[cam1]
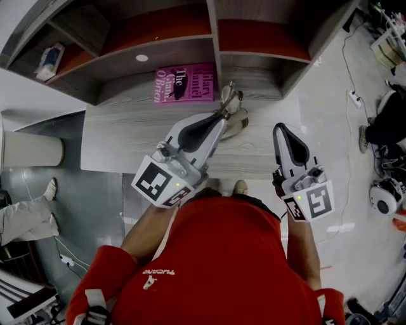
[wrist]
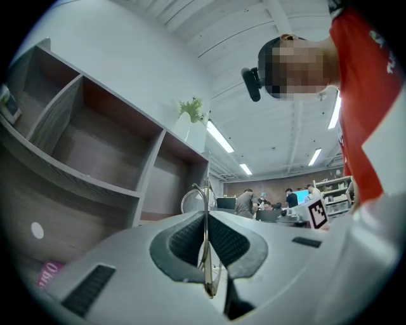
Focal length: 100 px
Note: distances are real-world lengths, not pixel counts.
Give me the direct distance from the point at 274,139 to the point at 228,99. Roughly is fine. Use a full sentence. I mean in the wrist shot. Measured point to point, the point at 274,139 and the point at 228,99 are 183 centimetres apart.
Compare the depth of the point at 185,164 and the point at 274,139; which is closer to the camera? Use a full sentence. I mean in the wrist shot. Looking at the point at 185,164 and the point at 274,139, what sits nearer the lens is the point at 185,164.
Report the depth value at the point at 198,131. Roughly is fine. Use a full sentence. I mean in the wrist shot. In camera coordinates, the point at 198,131 has a depth of 67 centimetres.
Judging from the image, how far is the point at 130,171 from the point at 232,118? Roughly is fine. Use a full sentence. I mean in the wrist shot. The vector from the point at 130,171 to the point at 232,118 has a length of 228 centimetres.
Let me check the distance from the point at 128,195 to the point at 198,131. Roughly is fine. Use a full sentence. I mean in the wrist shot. The segment joining the point at 128,195 and the point at 198,131 has a length of 59 centimetres.
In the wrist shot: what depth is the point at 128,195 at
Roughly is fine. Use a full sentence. The point at 128,195 has a depth from the camera of 19 centimetres.
